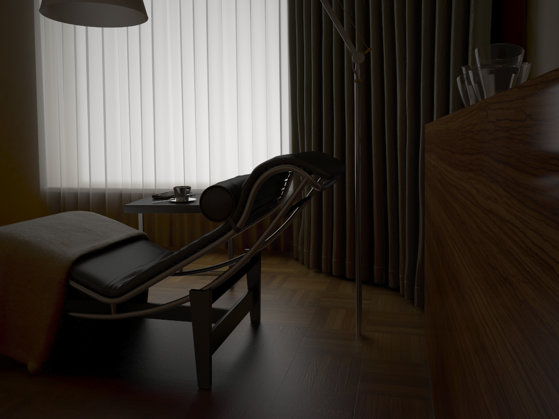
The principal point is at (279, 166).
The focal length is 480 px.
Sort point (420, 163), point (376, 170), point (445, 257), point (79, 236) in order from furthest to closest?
1. point (376, 170)
2. point (420, 163)
3. point (79, 236)
4. point (445, 257)

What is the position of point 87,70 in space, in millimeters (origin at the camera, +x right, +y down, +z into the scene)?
(-1493, -747, 3750)

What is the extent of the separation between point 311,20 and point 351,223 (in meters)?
1.28

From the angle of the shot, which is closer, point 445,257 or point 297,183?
point 445,257

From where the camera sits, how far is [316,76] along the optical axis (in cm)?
302

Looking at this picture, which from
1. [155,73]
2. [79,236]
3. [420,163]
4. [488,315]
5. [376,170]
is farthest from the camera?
[155,73]

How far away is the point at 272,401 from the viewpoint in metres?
1.57

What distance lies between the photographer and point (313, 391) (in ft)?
5.33

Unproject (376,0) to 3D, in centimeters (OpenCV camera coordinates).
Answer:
(53, -90, 261)

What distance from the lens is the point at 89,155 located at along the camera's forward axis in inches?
149

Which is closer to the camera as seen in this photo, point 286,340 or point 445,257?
point 445,257

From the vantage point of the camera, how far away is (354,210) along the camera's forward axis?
2.83m

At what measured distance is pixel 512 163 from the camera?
1.38 feet

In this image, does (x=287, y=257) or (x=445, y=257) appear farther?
(x=287, y=257)

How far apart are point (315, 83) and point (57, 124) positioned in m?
2.22

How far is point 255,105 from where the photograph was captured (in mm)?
3461

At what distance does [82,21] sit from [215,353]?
1648mm

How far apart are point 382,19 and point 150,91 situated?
6.26 feet

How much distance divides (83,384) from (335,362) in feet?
2.99

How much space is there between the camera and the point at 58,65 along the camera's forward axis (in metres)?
3.83

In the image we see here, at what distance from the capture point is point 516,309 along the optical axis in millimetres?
407

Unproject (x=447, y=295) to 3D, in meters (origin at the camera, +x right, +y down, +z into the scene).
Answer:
(0.34, 0.26, 0.98)

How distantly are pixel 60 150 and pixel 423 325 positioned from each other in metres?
3.06
